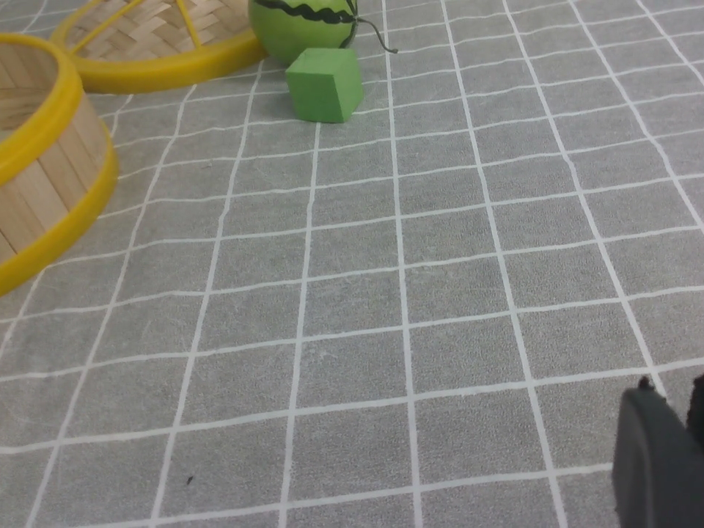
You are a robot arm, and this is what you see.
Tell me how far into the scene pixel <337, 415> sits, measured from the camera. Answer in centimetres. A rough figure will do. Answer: Roughly 28cm
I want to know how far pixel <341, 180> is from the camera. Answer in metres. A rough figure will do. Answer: Roughly 0.40m
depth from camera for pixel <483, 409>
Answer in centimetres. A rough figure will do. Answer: Roughly 27cm
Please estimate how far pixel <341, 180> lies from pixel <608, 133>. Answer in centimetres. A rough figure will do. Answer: Roughly 16cm
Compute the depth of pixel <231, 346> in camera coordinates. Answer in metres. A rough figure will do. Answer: Roughly 0.32m
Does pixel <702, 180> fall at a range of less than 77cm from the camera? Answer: Yes
